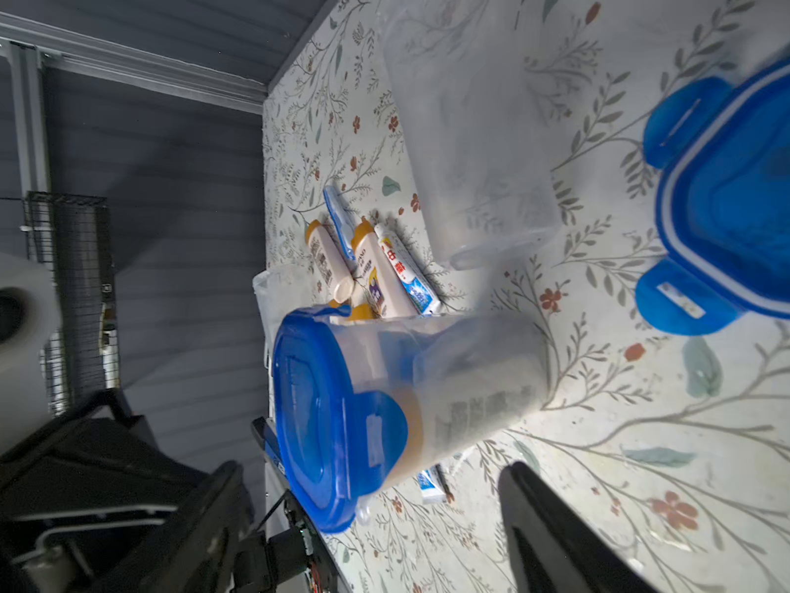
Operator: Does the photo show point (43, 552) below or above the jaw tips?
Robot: Point (43, 552) appears below the jaw tips in the photo.
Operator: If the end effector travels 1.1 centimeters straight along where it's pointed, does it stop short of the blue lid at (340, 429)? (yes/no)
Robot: Yes
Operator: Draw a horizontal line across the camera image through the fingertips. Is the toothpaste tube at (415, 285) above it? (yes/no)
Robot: Yes.
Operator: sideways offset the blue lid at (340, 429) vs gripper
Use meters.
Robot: Probably 0.014 meters left.
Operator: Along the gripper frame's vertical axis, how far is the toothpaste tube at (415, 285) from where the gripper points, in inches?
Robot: Shift 1.5 inches down.
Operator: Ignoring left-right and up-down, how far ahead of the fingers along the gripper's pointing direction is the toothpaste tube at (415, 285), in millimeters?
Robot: Roughly 199 millimeters ahead of the tips.
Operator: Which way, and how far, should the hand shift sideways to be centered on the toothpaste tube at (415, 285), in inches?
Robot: 1.2 inches right, more or less.
